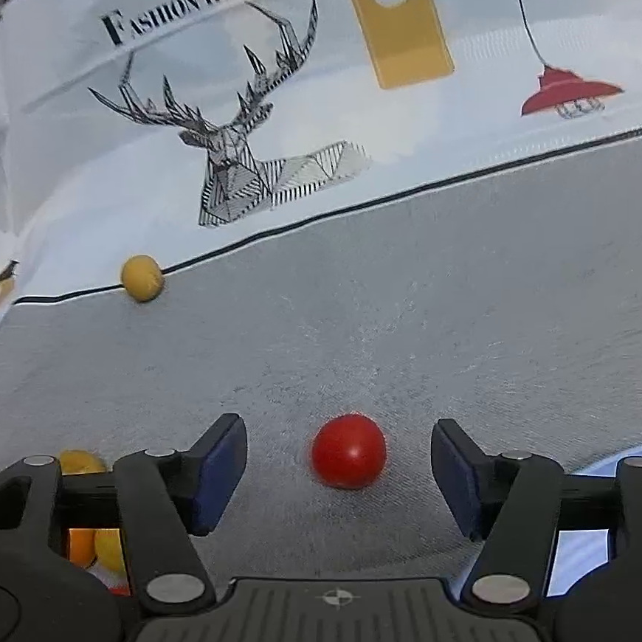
[request] Tell me how wide the red round fruit near <350, 445> is. (in centimeters) A rough figure will do. Say it as you would aloud.
[reply] three centimetres
[request] Could you estimate how far the red round fruit near <350, 445> is from the camera (centimeters)? A rough figure will do. Say it as you would aloud.
[reply] twenty-one centimetres
